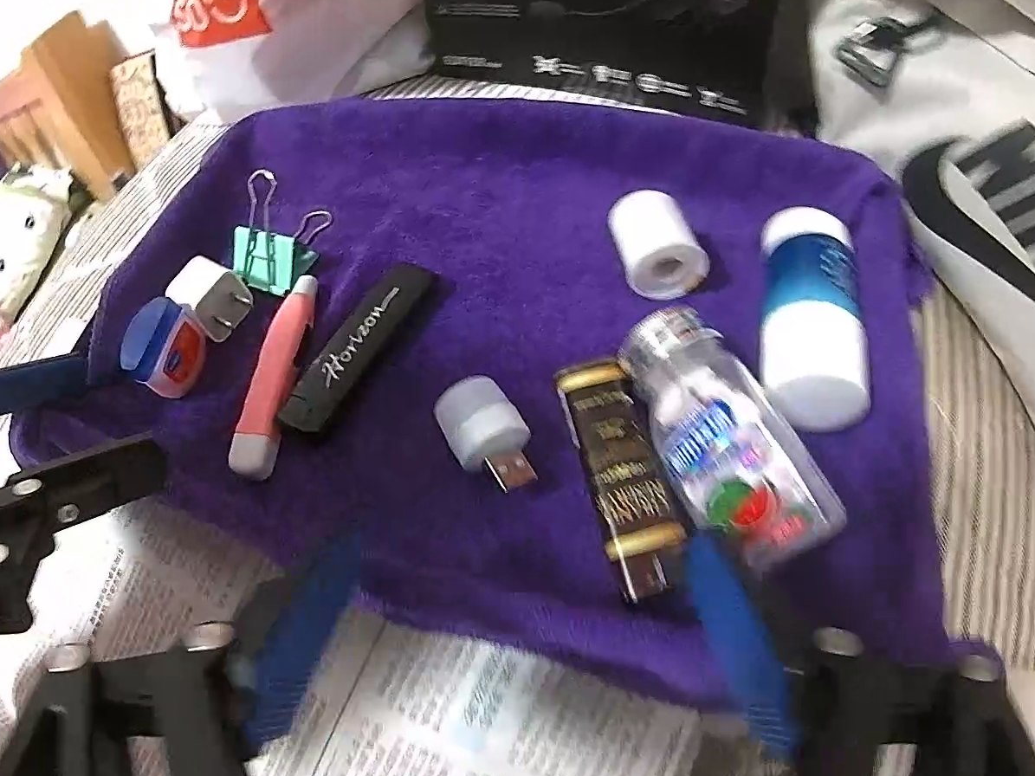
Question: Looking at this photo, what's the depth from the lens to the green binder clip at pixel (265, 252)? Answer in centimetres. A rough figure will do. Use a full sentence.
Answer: The green binder clip at pixel (265, 252) appears at a camera distance of 21 centimetres.

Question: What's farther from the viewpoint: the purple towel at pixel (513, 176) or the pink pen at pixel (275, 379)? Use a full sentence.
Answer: As for the purple towel at pixel (513, 176) and the pink pen at pixel (275, 379), the farther away is the purple towel.

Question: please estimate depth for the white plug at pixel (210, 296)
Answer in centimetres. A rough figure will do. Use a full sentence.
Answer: The white plug at pixel (210, 296) sits 19 centimetres from the camera.

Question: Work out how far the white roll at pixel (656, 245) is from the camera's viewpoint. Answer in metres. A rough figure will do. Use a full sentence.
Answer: In camera coordinates, the white roll at pixel (656, 245) has a depth of 0.17 metres.

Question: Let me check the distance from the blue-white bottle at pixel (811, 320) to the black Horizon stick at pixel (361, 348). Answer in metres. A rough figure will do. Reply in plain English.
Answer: Straight-line distance, the blue-white bottle at pixel (811, 320) to the black Horizon stick at pixel (361, 348): 0.15 metres.

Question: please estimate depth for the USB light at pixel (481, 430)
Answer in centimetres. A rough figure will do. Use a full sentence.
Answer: Measured from the camera, the USB light at pixel (481, 430) is 15 centimetres away.

